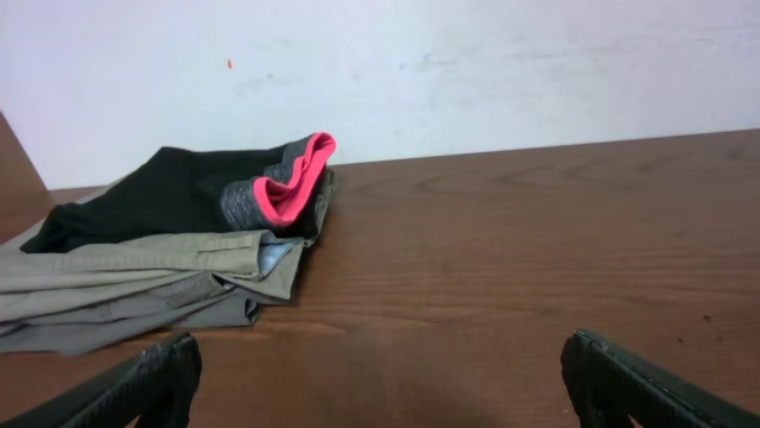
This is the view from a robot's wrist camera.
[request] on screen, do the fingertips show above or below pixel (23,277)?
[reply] Below
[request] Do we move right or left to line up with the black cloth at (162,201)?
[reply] Left
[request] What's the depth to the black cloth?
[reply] 0.390 m
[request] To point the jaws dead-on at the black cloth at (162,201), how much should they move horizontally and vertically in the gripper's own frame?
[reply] Left: 0.226 m / down: 0.088 m
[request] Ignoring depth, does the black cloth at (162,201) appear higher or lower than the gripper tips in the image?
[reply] Higher
